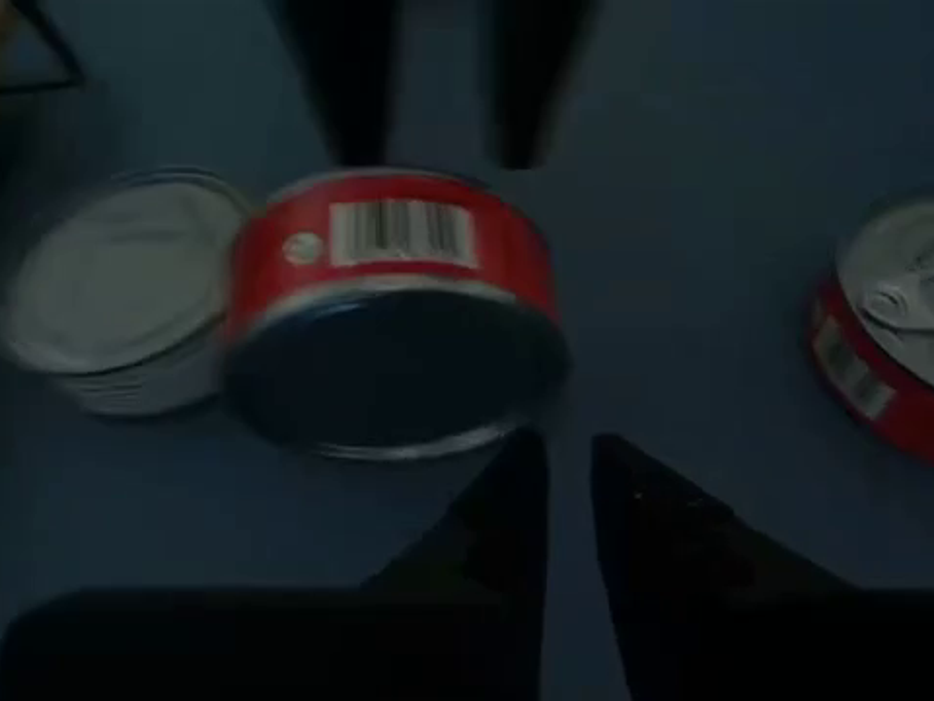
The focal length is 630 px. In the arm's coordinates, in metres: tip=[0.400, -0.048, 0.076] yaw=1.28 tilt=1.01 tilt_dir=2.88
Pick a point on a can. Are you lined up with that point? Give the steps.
Can: pixel (388, 293)
Spot straight below the gripper: (575, 594)
Gap right in the image ≈ -0.034 m
Gap up in the image ≈ 0.031 m
Image right, in the arm's axes = (cos(yaw), sin(yaw)) = (cos(1.28), sin(1.28)) = (0.287, 0.958)
Image up, in the arm's axes = (-sin(yaw), cos(yaw)) = (-0.958, 0.287)
Move = gap right × image right + gap up × image up = -0.034 × (0.287, 0.958) + 0.031 × (-0.958, 0.287) = (-0.039, -0.024) m
Target = tip + move = (0.400, -0.048) + (-0.039, -0.024) = (0.361, -0.072) m
Length of the move = √((-0.039)² + (-0.024)²) = 0.046 m
Lined up (within 0.02 m)? 0.046 ≥ 0.02, so no
